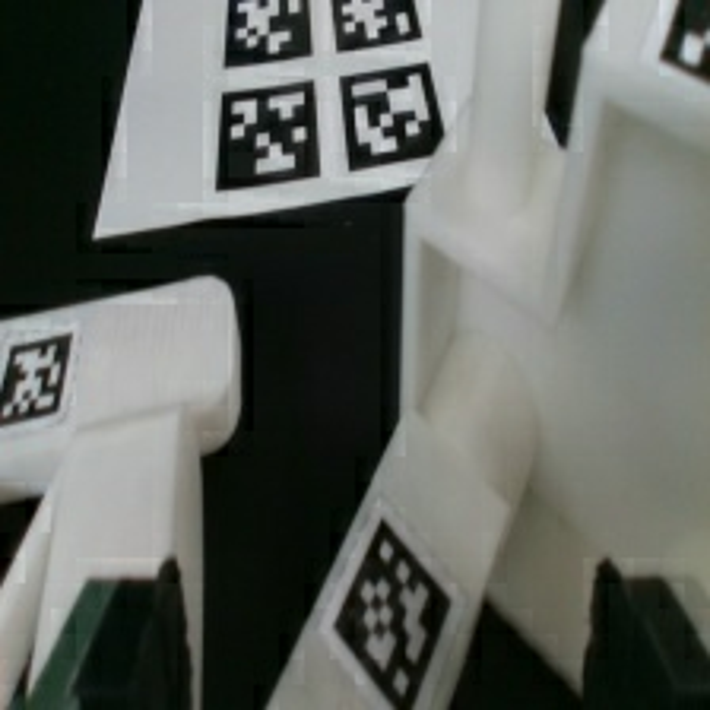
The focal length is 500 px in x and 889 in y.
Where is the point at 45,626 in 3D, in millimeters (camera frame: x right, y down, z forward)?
(-73, 36, 116)

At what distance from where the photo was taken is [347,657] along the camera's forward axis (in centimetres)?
11.1

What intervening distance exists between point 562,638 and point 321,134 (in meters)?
0.165

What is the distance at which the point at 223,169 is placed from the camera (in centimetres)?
23.4

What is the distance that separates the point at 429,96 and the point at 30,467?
0.631 feet

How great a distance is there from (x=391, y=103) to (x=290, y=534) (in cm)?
14.5

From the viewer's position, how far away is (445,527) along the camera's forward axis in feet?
0.406

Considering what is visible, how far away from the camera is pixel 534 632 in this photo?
141 millimetres

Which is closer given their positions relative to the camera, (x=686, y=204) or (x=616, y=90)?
(x=616, y=90)

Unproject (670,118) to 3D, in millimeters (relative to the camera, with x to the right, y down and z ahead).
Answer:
(45, -19, 73)

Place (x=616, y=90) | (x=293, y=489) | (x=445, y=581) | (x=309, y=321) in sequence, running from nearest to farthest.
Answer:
1. (x=616, y=90)
2. (x=445, y=581)
3. (x=293, y=489)
4. (x=309, y=321)

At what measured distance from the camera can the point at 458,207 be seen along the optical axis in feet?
0.355

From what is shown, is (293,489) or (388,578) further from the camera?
(293,489)

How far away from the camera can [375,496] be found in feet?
0.417

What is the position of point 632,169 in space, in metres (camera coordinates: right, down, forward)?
(0.054, -0.020, 0.100)

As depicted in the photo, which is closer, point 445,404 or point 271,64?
point 445,404

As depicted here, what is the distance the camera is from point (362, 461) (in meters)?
0.167

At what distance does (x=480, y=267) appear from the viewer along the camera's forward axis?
0.104 metres

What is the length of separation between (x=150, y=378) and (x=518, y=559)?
0.384 feet

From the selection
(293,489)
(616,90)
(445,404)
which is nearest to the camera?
(616,90)

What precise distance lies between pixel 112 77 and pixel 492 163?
24.0 cm

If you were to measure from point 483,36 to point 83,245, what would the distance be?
0.186 m

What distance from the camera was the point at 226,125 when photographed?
249 millimetres
